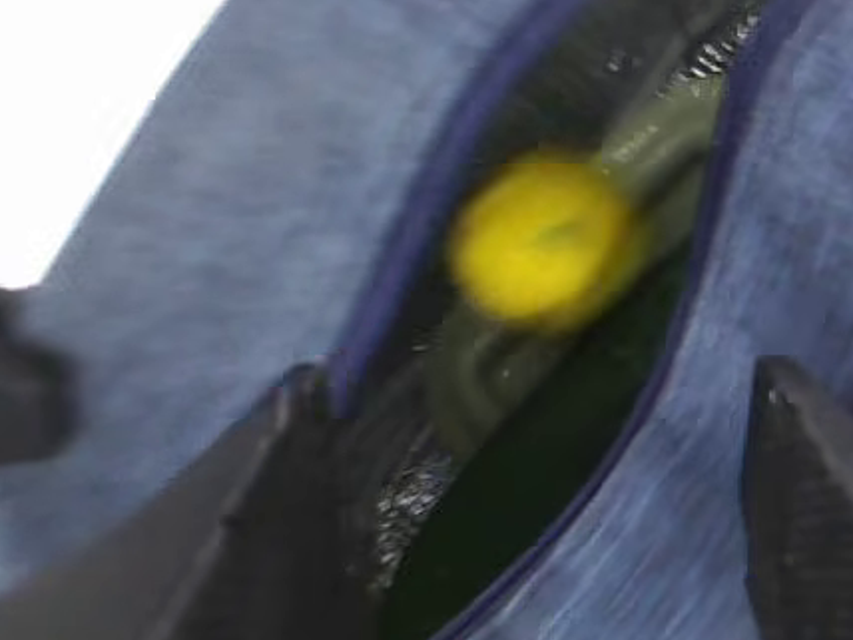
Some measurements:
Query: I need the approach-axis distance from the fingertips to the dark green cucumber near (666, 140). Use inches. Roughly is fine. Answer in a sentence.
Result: Moving straight along its axis, the tool tip reaches the level of the dark green cucumber near (666, 140) after 2 in.
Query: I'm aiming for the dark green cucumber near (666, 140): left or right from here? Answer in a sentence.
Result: In this image, the dark green cucumber near (666, 140) sits on the gripper's right.
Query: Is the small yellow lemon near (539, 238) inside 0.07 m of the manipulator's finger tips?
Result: yes
